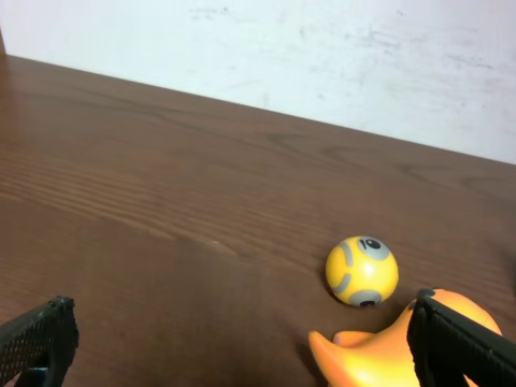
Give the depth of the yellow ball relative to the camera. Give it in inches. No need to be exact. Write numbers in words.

Eleven inches

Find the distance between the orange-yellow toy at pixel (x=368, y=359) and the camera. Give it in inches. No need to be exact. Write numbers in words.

Eight inches

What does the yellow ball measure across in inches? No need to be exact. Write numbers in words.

Two inches

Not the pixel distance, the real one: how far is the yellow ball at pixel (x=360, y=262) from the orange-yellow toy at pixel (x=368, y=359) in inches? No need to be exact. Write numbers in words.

Three inches

